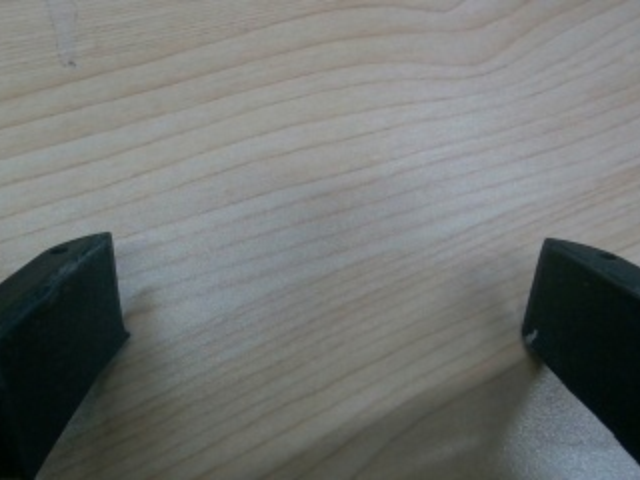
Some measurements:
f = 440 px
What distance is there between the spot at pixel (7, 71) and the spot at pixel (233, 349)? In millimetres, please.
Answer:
110 millimetres.
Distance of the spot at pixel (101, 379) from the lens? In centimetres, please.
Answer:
9.0 centimetres.
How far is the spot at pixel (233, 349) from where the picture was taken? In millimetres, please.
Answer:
95 millimetres.
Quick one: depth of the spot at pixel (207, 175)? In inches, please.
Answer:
4.5 inches.
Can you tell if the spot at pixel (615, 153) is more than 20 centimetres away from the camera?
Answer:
No.
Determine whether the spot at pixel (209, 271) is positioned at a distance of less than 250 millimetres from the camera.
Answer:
Yes.
